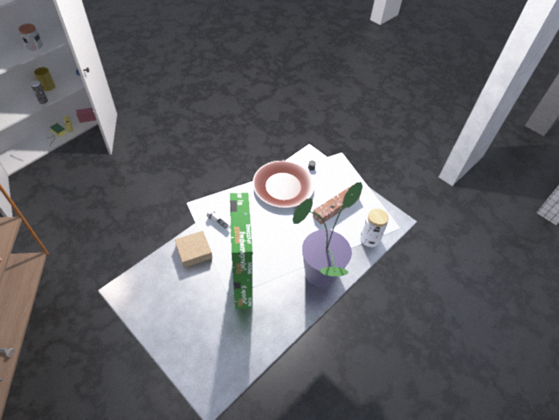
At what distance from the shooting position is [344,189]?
1503 millimetres

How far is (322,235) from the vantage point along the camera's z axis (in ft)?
4.16

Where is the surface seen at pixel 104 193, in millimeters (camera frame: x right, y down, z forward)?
(-1048, -97, 2611)

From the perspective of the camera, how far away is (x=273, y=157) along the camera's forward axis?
2862mm

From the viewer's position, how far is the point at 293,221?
3.562 feet

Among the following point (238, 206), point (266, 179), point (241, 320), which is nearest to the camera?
point (238, 206)

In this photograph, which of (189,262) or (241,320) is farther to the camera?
(189,262)

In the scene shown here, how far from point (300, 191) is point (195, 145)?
1.55 m

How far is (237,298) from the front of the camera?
1.20 meters

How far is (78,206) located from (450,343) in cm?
216.1

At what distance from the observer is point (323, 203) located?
1460mm

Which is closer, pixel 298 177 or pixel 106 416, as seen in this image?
pixel 298 177

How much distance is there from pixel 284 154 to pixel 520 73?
140.4 cm

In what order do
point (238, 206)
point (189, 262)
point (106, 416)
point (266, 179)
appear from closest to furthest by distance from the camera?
1. point (238, 206)
2. point (189, 262)
3. point (266, 179)
4. point (106, 416)

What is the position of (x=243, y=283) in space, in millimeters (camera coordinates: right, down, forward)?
(-95, 193, 1138)

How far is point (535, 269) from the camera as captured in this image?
7.994 ft

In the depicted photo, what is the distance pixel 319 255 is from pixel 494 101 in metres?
1.61

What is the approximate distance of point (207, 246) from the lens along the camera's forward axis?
4.394 ft

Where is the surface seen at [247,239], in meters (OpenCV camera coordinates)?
(-0.076, 0.070, 1.038)

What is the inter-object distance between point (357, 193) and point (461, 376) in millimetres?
1440

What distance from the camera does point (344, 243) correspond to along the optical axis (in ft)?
4.12

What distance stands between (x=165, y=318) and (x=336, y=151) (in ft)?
6.45
